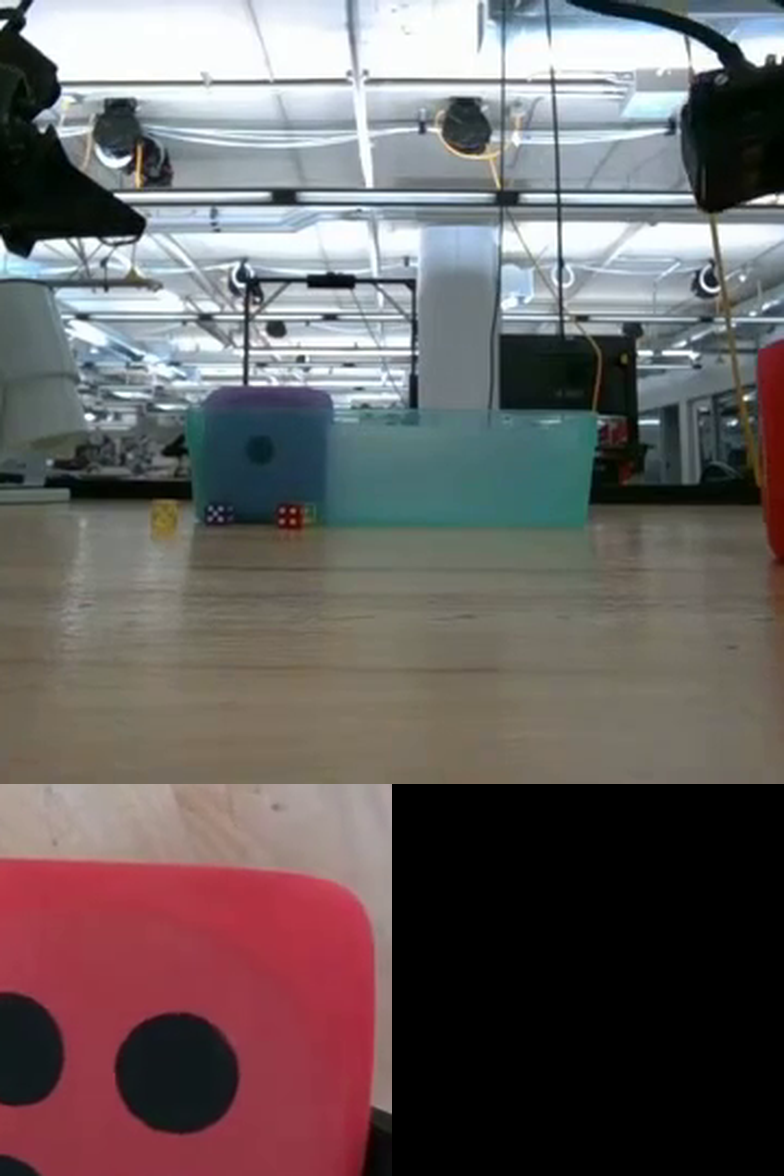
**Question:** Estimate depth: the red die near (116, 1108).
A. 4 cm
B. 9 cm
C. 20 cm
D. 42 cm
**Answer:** B. 9 cm

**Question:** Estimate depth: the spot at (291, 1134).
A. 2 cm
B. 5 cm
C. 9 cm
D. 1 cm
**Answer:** C. 9 cm

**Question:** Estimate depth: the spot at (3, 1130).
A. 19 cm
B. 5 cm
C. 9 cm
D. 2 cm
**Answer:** C. 9 cm

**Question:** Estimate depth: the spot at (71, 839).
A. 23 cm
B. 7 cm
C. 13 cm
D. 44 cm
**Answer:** C. 13 cm

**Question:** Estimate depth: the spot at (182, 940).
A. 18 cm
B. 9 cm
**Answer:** B. 9 cm

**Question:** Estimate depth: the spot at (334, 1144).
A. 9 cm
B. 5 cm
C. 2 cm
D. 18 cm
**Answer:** A. 9 cm

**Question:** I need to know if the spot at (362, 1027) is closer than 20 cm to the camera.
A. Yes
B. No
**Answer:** A. Yes

